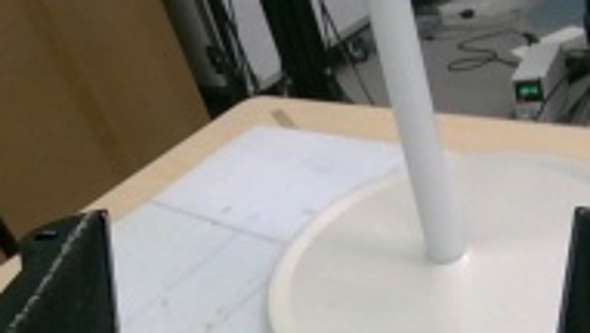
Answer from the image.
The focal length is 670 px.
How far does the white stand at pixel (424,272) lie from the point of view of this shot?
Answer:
362 millimeters.
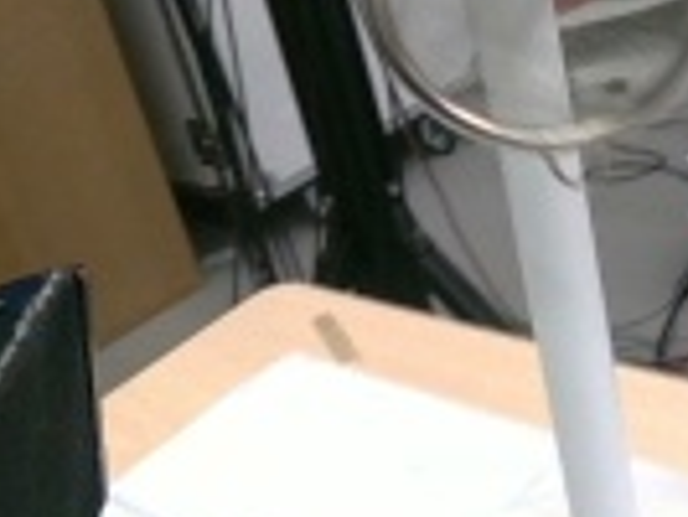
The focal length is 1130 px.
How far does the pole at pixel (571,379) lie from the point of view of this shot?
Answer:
289 millimeters.
